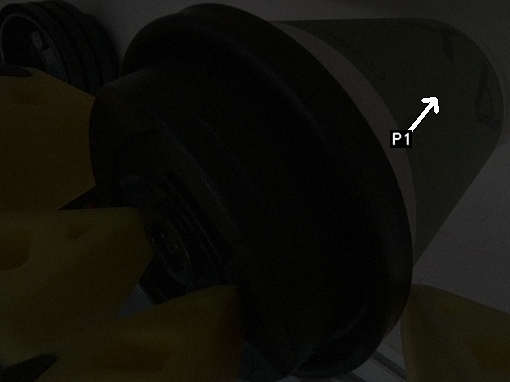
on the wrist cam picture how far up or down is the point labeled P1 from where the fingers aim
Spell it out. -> Three centimetres up.
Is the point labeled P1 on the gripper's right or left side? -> Right.
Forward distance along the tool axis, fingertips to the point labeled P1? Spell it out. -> Four centimetres.
